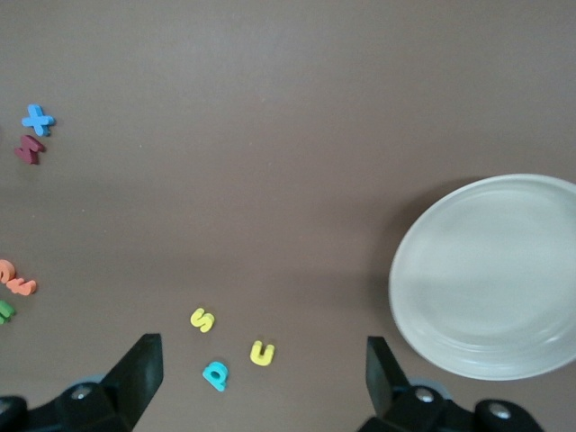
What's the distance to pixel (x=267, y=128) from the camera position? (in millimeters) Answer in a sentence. As far as I can tell, pixel (x=267, y=128) is 326 mm from the camera.
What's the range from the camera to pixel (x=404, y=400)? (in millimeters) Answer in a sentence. Pixel (x=404, y=400) appears at a camera distance of 103 mm.
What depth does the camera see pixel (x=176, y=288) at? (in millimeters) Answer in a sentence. The depth at pixel (x=176, y=288) is 383 mm.
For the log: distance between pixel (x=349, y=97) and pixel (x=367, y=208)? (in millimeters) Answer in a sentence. Measured point to point, pixel (x=349, y=97) and pixel (x=367, y=208) are 103 mm apart.
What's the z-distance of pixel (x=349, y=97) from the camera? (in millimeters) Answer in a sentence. Relative to the camera, pixel (x=349, y=97) sits at a depth of 309 mm.
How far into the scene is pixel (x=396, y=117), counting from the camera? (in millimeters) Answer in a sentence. The camera sees pixel (x=396, y=117) at a depth of 308 mm.
